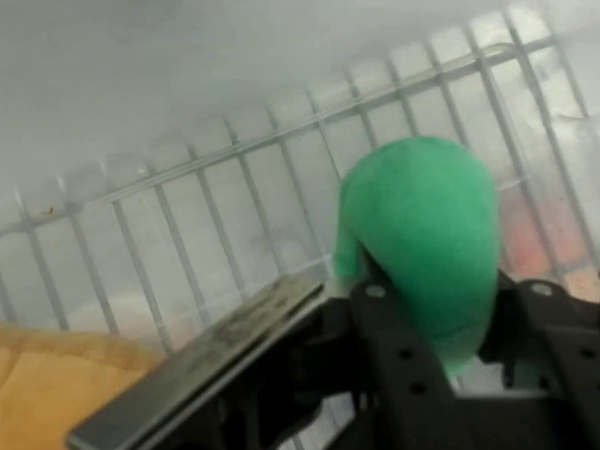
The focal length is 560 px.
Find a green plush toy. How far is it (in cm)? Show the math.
Position in the image: (430, 216)
Edges: (335, 244), (499, 260)
Apparent size = √((499 − 335)² + (260 − 244)²) = 165 px
Physical size ≈ 4.3 cm
Depth = focal length × physical size ÷ apparent size = 560 × 4.3 ÷ 165 = 14.6 cm
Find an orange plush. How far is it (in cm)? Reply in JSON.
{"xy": [3, 378], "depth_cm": 19.2}
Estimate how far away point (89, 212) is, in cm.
24.7
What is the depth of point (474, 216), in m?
0.142
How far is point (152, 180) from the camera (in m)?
0.249
